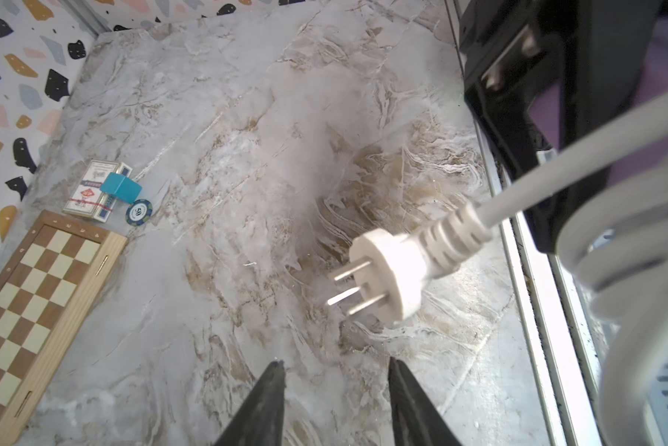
If the hand keeps moving straight where it points, how far until the fingertips are level with the poker chip?
Options: 5.0 in | 10.8 in
Answer:
10.8 in
For alignment with the chessboard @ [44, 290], is a rightward move of the end effector required?
Options: No | Yes
Answer:
No
If the end effector travels 4 in straight along where it's pointed, does it stop short of the chessboard?
Options: No | Yes
Answer:
Yes
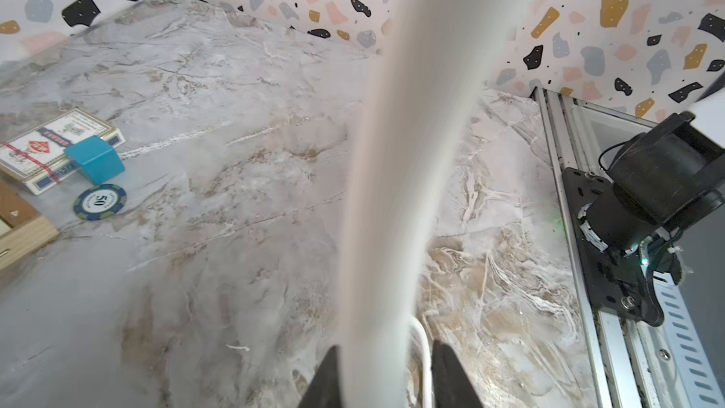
If the hand keeps moving straight where it points, how far until the fingertips are level with the teal block?
Options: 5.8 in | 12.8 in | 8.6 in
Answer:
8.6 in
For alignment with the teal block, is a rightward move of the end effector required?
Options: Yes | No
Answer:
No
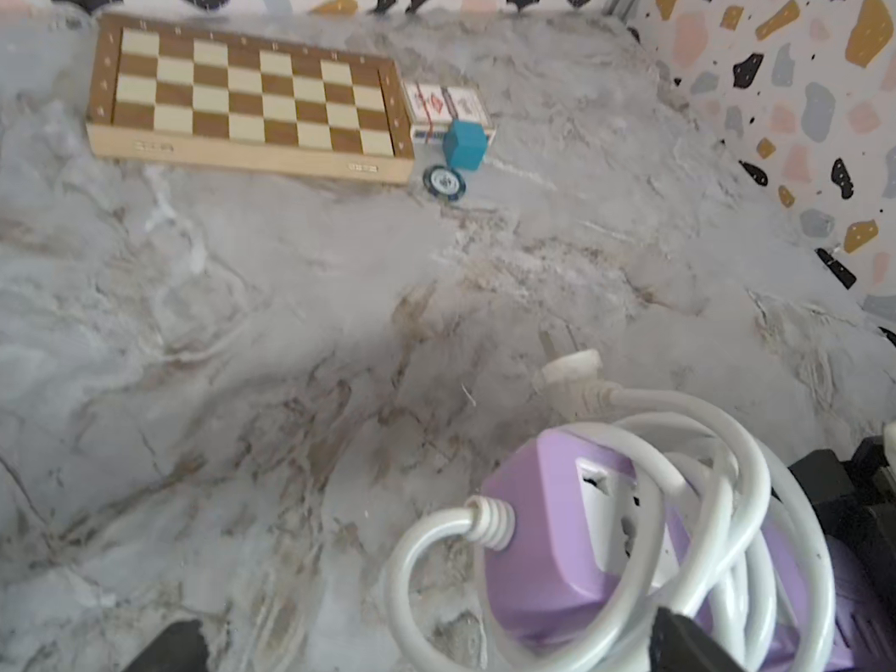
If the hand keeps moving straight where it points, how far until the fingertips are level with the chessboard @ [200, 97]?
Options: 26.7 in | 15.5 in
Answer:
15.5 in
For alignment with the chessboard, is a rightward move of the end effector required?
Options: Yes | No
Answer:
No
